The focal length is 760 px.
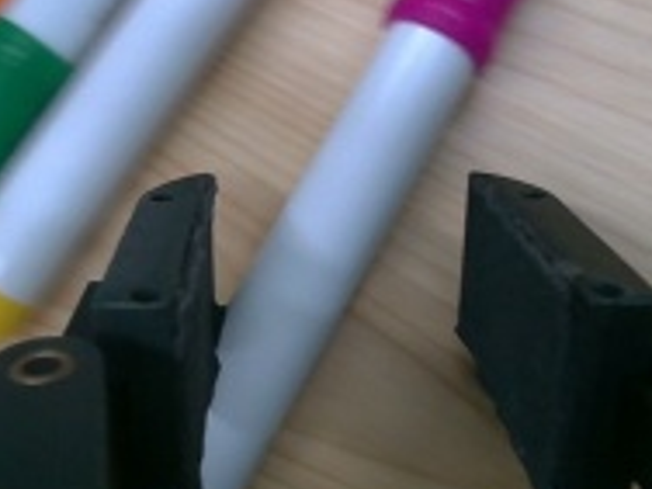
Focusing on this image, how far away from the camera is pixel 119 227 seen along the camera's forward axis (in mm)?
120

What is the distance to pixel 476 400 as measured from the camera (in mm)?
114

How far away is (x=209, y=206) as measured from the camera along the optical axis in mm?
100

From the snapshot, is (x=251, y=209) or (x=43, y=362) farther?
(x=251, y=209)

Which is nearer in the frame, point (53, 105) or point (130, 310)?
point (130, 310)

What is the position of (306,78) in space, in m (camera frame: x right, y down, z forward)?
(-0.003, -0.027, 0.122)

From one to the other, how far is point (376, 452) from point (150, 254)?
0.176 ft

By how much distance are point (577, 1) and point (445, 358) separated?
2.39 inches

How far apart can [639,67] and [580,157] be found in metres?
0.018

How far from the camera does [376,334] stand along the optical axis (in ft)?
0.380

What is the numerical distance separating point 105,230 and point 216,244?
0.018m

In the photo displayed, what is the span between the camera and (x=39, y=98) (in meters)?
0.111

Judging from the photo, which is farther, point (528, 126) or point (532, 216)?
point (528, 126)

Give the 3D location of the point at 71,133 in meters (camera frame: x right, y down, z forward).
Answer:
(-0.038, -0.016, 0.108)

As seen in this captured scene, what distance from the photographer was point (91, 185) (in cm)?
10.9

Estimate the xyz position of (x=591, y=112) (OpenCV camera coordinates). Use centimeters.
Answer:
(4.1, -2.1, 11.9)

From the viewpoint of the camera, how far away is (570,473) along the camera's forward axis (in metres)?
0.075

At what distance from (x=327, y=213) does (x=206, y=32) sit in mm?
34

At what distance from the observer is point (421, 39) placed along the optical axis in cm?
10.8

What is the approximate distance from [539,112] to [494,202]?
40mm

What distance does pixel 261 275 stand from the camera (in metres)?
0.109
